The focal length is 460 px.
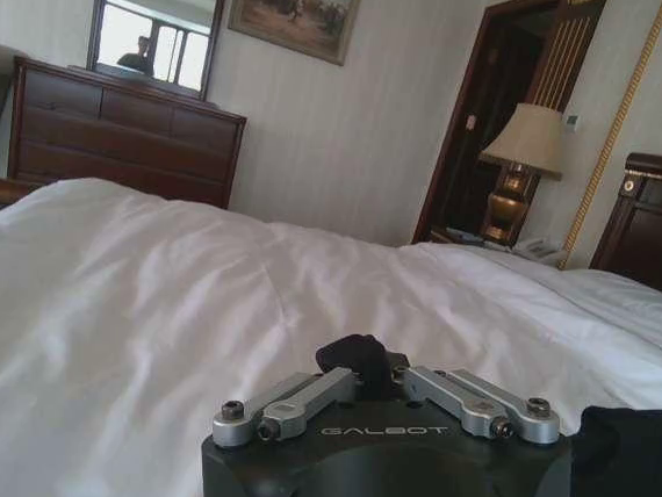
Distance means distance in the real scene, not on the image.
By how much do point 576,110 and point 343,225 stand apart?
5.887 ft

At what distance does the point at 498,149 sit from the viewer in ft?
7.615

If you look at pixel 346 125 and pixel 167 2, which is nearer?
pixel 167 2

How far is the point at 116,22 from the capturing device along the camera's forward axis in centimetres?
276.8

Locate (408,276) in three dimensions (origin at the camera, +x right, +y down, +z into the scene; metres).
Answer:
(0.200, 0.074, 1.174)

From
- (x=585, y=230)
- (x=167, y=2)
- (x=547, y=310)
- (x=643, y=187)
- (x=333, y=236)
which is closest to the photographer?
(x=547, y=310)

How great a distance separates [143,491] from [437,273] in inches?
39.70

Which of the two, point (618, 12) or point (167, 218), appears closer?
point (167, 218)

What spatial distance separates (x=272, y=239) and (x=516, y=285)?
25.41 inches

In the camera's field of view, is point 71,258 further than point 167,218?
No

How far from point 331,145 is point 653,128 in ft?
6.615

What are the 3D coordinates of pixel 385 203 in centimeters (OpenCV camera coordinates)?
(43.2, -35.3, 363.4)

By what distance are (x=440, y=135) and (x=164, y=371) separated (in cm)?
341.9

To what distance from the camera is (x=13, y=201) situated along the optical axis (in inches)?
47.31

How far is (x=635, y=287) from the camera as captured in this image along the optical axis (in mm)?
1668

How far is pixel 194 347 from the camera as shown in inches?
22.17

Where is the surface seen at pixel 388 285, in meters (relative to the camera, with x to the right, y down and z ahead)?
(0.133, 0.085, 1.051)

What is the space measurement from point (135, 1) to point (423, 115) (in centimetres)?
206.0

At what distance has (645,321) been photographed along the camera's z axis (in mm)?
1026

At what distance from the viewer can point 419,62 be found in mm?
3374

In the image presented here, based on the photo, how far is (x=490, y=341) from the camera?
0.826 m

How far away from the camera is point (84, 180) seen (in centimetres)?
115.9

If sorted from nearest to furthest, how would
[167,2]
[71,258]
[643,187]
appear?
[71,258], [643,187], [167,2]
